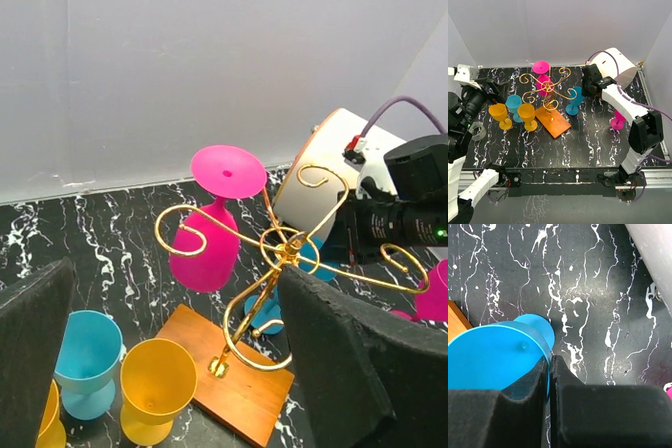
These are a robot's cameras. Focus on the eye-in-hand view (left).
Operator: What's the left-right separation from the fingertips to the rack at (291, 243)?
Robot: 102 mm right to line up with the rack at (291, 243).
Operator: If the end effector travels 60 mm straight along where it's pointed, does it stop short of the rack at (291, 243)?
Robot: Yep
